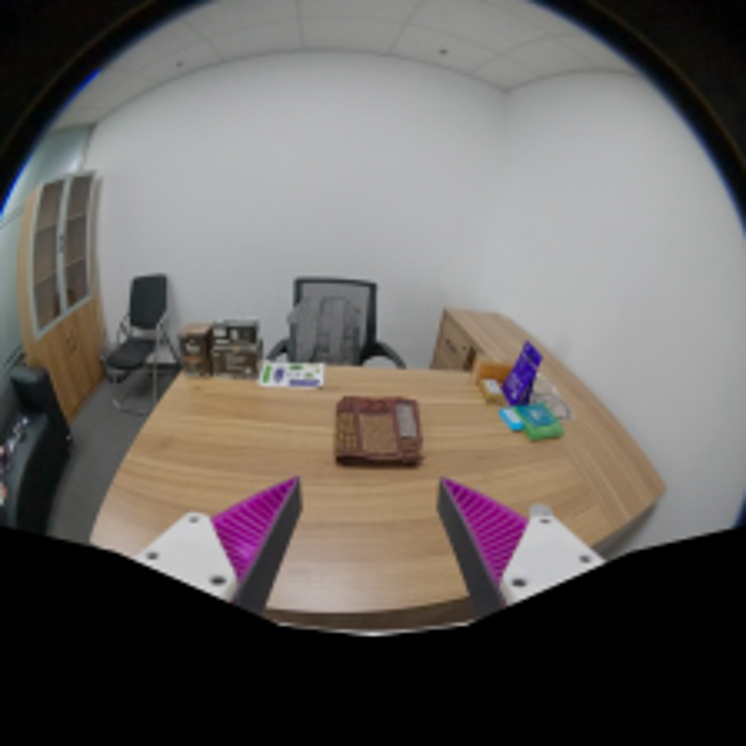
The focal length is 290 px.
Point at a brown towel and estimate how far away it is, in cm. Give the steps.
Pixel: (368, 431)
Edges: (338, 431), (421, 431)
Apparent size = 421 − 338 = 83 px
Physical size ≈ 18.7 cm
Distance = focal length × physical size ÷ apparent size = 290 × 18.7 ÷ 83 = 65.3 cm
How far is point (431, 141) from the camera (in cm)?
144.2
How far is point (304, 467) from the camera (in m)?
0.563
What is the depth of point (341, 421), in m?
0.644
